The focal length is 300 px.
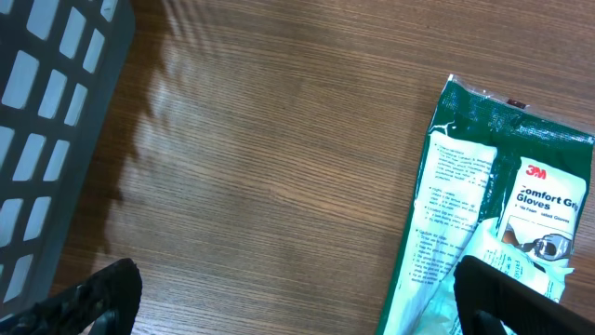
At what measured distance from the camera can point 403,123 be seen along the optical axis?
0.809ft

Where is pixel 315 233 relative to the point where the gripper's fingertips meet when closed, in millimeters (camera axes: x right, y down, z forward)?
(14, 17, 143)

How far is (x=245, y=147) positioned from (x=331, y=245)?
103mm

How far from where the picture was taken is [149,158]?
0.785ft

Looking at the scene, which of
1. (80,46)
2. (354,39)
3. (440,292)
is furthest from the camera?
(354,39)

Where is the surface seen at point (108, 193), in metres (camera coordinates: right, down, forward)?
(-0.150, 0.020, 0.236)

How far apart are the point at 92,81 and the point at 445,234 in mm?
272

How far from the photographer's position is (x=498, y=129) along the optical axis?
239 mm

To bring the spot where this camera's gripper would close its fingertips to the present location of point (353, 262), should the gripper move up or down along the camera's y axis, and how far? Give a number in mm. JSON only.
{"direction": "down", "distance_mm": 41}

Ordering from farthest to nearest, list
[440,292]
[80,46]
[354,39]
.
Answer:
[354,39], [440,292], [80,46]

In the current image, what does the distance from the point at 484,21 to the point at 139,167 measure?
0.312 m

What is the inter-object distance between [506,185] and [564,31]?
150 millimetres

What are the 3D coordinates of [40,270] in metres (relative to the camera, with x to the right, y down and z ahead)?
(-0.181, 0.072, 0.210)

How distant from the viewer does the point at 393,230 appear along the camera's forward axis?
23.9 centimetres

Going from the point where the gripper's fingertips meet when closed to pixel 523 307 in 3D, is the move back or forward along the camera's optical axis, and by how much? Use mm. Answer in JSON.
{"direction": "back", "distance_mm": 28}

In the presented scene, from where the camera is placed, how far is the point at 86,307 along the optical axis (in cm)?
7.1

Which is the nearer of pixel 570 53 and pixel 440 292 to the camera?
pixel 440 292

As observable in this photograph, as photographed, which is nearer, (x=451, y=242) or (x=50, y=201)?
(x=50, y=201)

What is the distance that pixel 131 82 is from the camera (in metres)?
0.244

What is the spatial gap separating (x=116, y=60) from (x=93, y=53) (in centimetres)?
3.9

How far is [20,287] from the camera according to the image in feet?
0.626

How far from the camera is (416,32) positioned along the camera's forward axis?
0.832 ft

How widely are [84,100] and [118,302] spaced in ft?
0.548

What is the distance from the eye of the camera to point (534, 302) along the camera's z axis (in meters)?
0.067

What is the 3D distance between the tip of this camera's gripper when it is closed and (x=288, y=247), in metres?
0.144

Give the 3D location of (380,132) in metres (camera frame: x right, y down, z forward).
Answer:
(0.067, -0.029, 0.246)

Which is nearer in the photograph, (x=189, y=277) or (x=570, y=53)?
(x=189, y=277)
